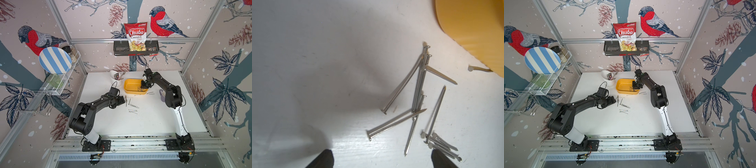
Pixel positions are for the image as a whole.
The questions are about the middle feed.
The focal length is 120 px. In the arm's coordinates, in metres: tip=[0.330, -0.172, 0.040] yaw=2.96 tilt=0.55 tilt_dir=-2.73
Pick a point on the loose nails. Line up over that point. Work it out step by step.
Loose nails: pixel (417, 95)
Going straight down, the gripper lands at: (372, 137)
Gap right in the picture: about 0.056 m
Gap up in the picture: about 0.037 m
Picture right, in the arm's axes = (cos(yaw), sin(yaw)) = (cos(2.96), sin(2.96)) = (-0.984, 0.181)
Picture up, in the arm's axes = (-sin(yaw), cos(yaw)) = (-0.181, -0.984)
Move = gap right * picture right + gap up * picture up = 0.056 * (-0.984, 0.181) + 0.037 * (-0.181, -0.984) = (-0.062, -0.026) m
Target = tip + move = (0.330, -0.172) + (-0.062, -0.026) = (0.268, -0.198) m
Distance to move = sqrt((-0.062)^2 + (-0.026)^2) = 0.067 m
Lined up already (within 0.02 m)? 0.067 >= 0.02, so no
